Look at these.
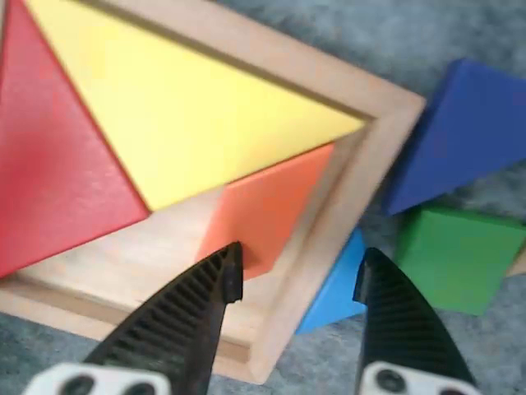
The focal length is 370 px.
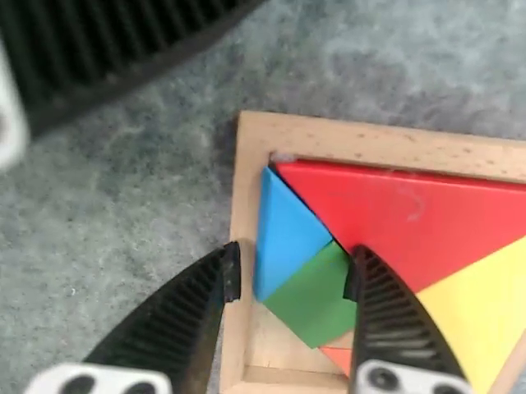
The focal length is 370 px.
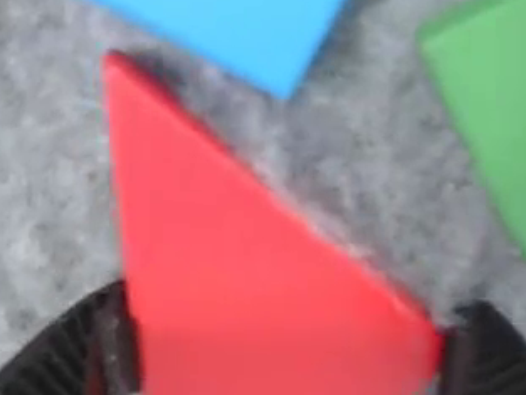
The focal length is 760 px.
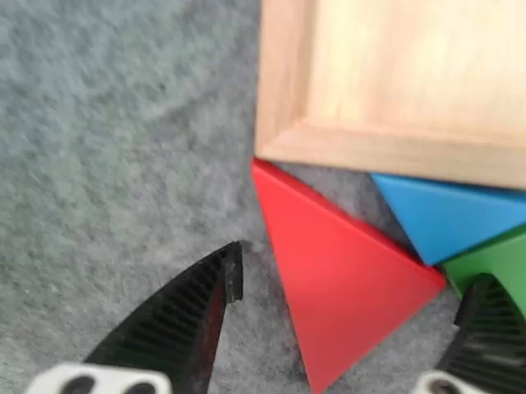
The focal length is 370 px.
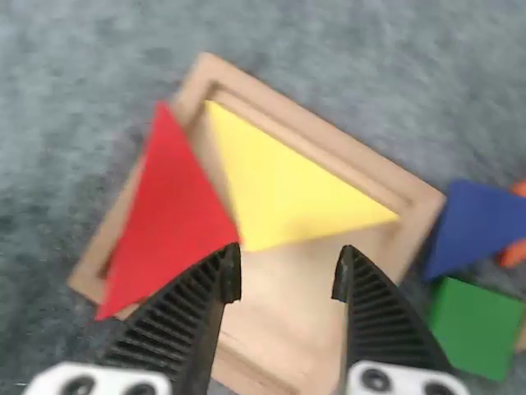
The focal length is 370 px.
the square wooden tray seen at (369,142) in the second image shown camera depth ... 0.117 m.
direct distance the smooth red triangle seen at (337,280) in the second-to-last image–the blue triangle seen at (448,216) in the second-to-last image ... 0.038 m.
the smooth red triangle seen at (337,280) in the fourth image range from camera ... 0.119 m.
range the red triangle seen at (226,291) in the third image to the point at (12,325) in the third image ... 0.039 m.
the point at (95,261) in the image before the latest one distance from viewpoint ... 0.133 m.
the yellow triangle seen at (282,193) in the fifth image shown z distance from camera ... 0.171 m.
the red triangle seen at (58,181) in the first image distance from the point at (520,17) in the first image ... 0.148 m.
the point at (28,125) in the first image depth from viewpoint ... 0.113 m.
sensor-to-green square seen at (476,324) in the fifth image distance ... 0.163 m.
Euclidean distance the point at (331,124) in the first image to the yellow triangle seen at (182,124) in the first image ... 0.044 m.
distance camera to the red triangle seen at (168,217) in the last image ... 0.172 m.
